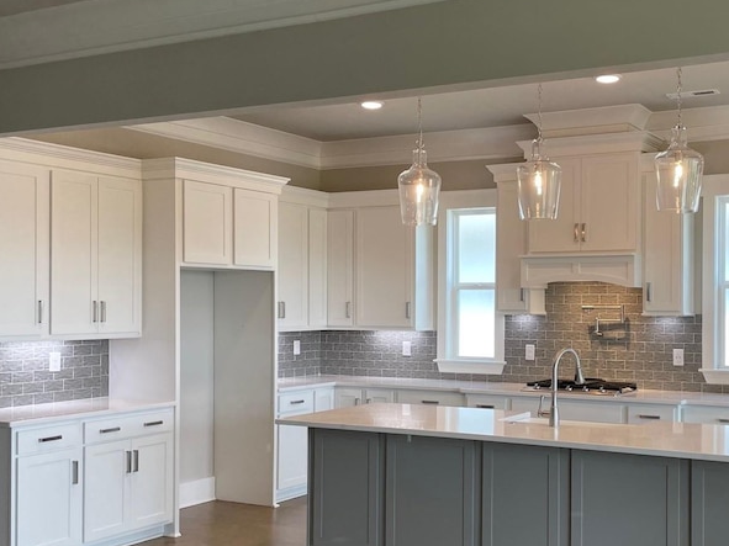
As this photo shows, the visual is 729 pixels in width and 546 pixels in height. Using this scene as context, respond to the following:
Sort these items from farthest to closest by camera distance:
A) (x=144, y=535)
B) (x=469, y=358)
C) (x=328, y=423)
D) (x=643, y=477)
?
(x=469, y=358), (x=144, y=535), (x=328, y=423), (x=643, y=477)

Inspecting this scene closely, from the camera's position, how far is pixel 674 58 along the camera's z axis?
286 cm

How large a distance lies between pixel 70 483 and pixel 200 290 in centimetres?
215

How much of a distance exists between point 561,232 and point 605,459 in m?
2.44

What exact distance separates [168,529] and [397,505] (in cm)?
189

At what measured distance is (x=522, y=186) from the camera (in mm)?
4233

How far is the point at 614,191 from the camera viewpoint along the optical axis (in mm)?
6133

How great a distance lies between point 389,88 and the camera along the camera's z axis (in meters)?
3.44

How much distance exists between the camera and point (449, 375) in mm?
7349

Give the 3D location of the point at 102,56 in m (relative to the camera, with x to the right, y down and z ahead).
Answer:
(-1.18, -0.98, 4.35)

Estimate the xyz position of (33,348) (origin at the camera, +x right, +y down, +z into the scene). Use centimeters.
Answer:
(-202, 47, 585)

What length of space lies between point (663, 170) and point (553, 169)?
1.66 ft

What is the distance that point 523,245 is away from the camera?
6.66 m

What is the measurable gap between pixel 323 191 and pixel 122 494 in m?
3.27

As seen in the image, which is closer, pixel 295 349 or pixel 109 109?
pixel 109 109

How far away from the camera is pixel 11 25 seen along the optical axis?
15.0ft

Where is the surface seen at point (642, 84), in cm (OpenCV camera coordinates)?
(168, -115, 543)

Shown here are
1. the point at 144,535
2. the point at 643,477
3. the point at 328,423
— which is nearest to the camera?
the point at 643,477

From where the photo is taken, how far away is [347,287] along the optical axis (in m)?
7.67

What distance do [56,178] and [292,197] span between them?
2.15 m

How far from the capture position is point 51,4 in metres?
4.30

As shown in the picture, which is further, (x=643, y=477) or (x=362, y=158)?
(x=362, y=158)

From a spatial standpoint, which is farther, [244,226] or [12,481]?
[244,226]
